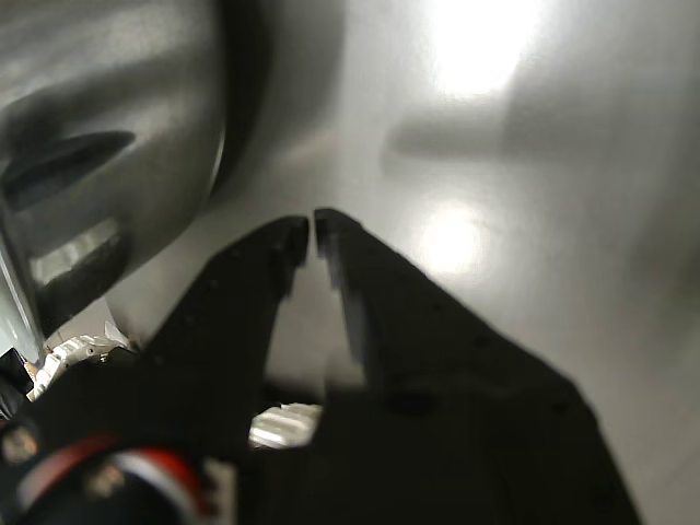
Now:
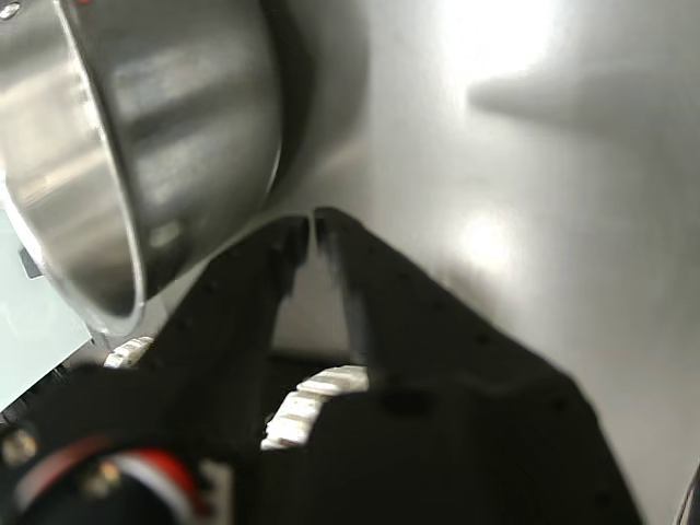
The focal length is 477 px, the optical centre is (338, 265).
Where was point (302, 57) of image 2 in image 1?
[258, 27]
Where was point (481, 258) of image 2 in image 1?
[472, 292]
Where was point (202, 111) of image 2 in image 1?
[116, 99]
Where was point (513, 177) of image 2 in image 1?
[523, 198]
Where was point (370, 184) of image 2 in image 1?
[336, 190]
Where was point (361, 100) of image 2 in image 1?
[330, 84]
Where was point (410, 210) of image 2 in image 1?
[385, 226]
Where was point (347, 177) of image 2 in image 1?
[307, 180]
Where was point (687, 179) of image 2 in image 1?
out of view
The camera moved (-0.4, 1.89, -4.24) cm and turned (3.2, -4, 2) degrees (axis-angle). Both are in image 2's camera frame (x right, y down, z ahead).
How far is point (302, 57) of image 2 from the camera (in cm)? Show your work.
Same point in image 1: (258, 27)
Lens distortion: too large to triangulate
Depth by eye ≈ 19.1 cm
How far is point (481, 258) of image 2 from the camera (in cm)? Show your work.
Same point in image 1: (472, 292)
Lens distortion: small
Without the rotation = (472, 292) rotated by (-3.2, 4, -2) degrees = (511, 314)
Disparity in y = 314 - 258 = 56 px
Pixels from centre = 314 - 265 = 49 px
Depth = (focal length · move down - pixels from centre · move ahead) / disparity = (477 · 1.89 - 49 · (-4.24)) / 56 = (901.53 - (-207.76)) / 56 = 1109.29 / 56 = 19.8 cm
